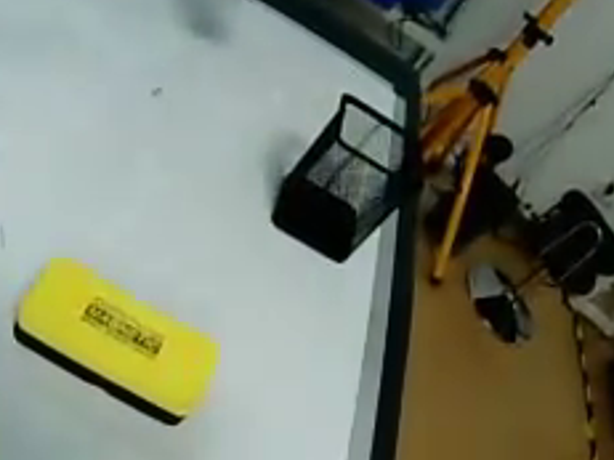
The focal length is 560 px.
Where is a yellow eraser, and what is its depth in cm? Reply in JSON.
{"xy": [118, 344], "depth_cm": 28.9}
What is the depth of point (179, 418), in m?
0.298
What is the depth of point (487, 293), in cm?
205.6
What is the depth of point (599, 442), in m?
1.936
